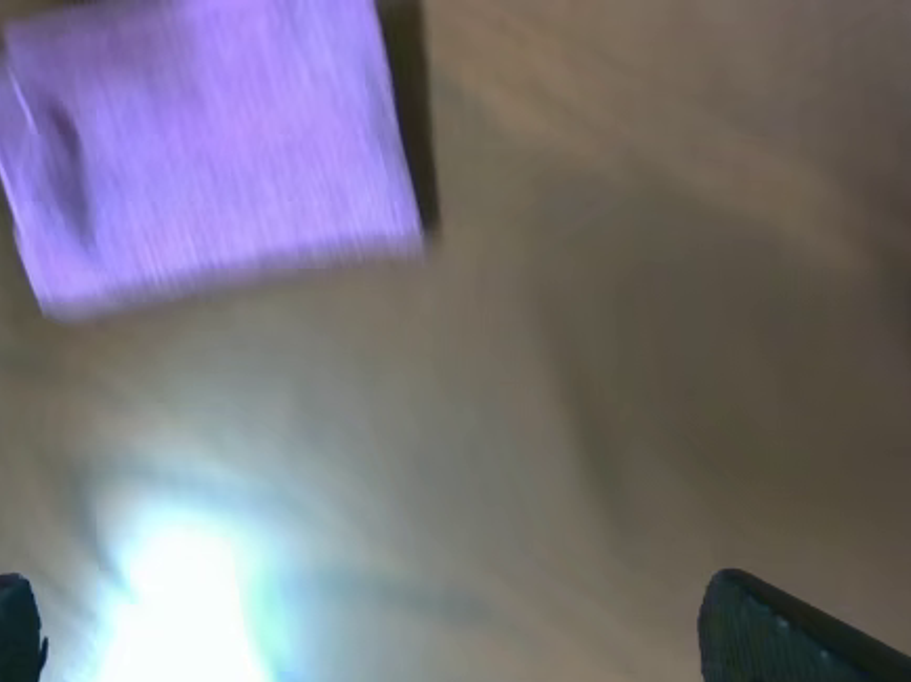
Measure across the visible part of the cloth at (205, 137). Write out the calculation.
Real span ≈ 15.6 cm
Endpoints: (0, 175), (392, 103)
Span in the image = √((392 − 0)² + (175 − 103)²) = 399 px
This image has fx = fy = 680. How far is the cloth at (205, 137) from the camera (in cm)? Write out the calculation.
Depth = focal length × real span / span in the image = 680 × 15.6 / 399 = 26.6 cm
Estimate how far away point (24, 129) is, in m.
0.264
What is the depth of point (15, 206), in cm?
26.7
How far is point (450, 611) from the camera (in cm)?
25.8
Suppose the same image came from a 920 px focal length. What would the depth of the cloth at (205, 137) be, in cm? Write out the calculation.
Depth = focal length × real span / span in the image = 920 × 15.6 / 399 = 36.0 cm
